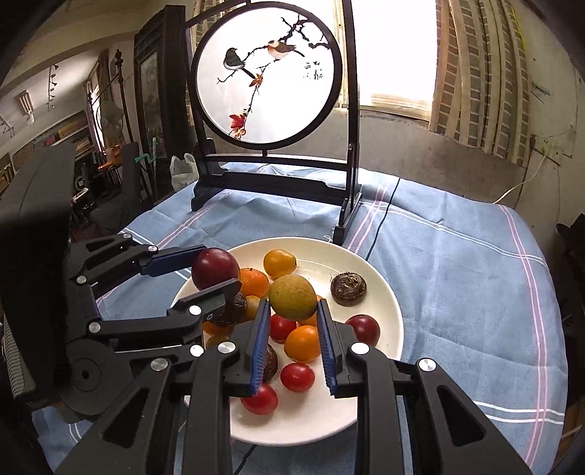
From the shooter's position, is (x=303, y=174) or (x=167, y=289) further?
(x=303, y=174)

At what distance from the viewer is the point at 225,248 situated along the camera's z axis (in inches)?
14.49

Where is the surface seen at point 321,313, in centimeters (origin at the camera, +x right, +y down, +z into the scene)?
(1.4, 3.2, 10.7)

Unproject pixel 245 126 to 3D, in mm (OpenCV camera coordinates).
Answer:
(-93, -233, 376)

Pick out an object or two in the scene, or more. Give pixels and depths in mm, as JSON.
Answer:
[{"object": "blue striped cloth", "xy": [457, 256], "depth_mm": 305}, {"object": "yellow-green round fruit", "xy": [293, 297], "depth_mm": 115}, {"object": "white plate", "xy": [388, 292], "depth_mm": 232}]

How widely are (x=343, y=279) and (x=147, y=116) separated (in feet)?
6.203

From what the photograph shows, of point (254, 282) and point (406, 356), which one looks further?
point (254, 282)

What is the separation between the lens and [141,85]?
1104mm

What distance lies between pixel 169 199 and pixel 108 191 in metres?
3.626

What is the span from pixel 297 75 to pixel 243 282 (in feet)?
1.073

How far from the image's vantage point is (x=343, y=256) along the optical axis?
286 mm

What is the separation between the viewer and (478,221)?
1.214 feet

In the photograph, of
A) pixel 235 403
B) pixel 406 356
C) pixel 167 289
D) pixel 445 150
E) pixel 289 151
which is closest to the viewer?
pixel 235 403

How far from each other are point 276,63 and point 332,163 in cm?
20.4

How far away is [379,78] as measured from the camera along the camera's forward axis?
2.417ft

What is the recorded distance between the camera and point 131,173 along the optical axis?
4.954 ft

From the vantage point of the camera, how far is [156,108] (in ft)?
3.791

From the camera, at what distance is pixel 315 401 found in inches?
6.81
